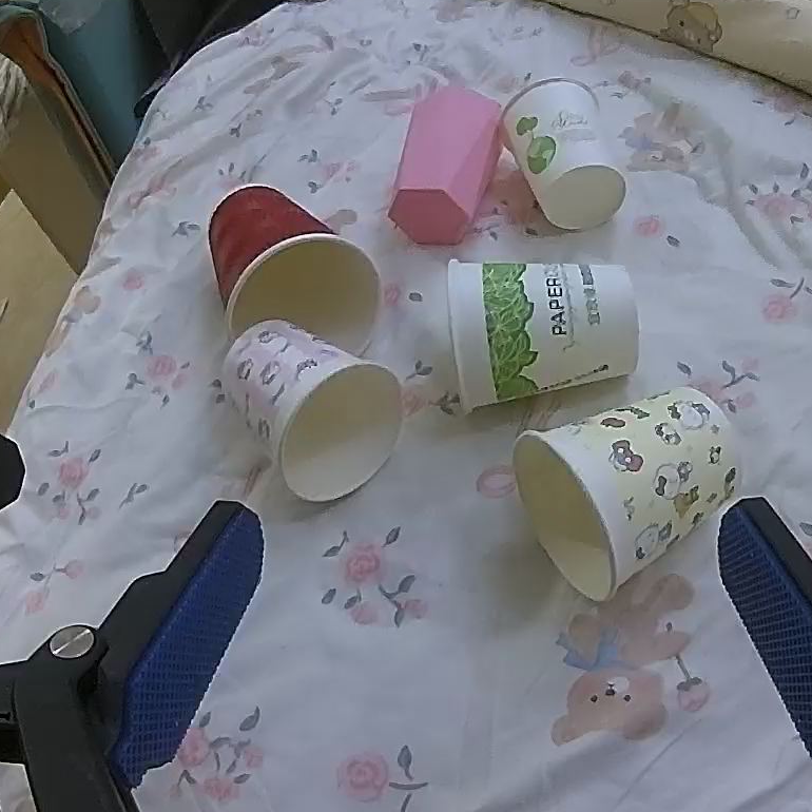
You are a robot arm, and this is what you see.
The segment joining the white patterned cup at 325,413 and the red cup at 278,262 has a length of 3 inches.
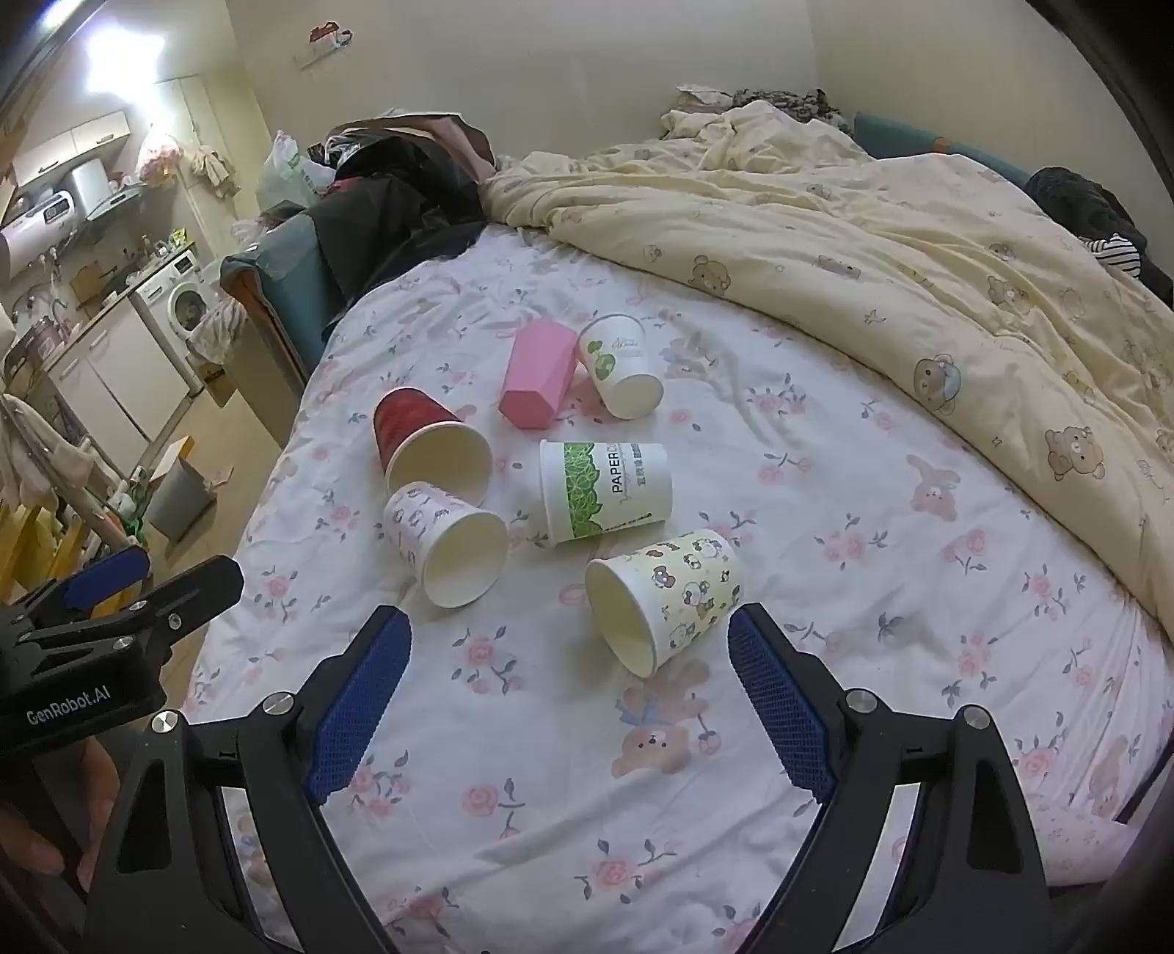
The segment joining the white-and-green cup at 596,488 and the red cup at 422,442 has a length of 5 inches.
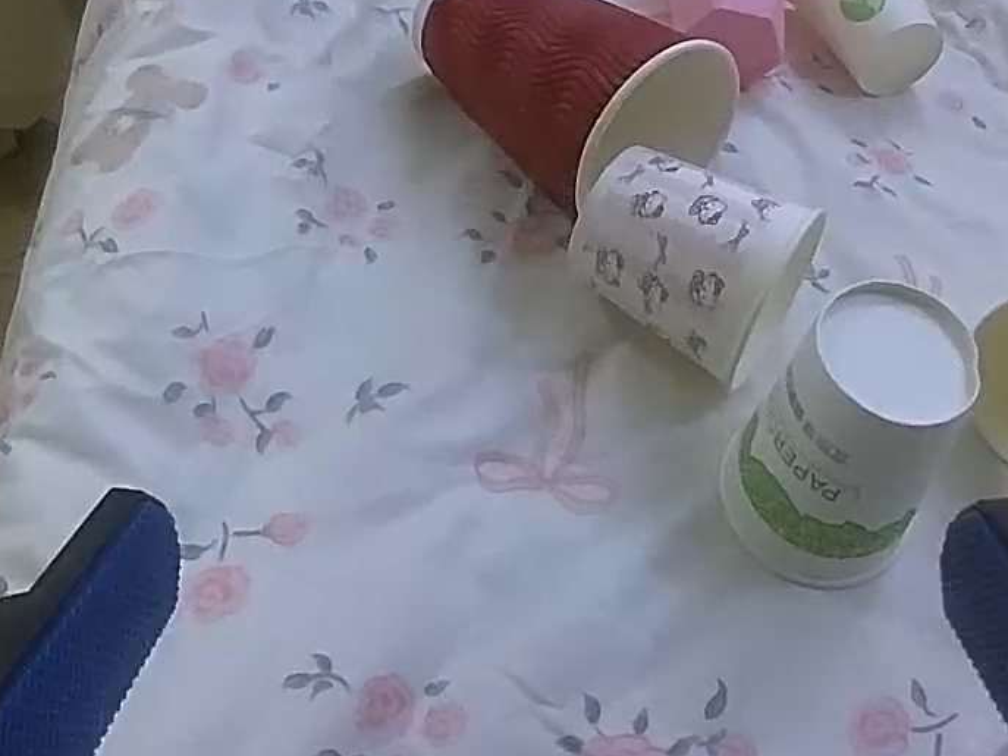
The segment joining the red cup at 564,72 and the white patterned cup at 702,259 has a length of 4 inches.
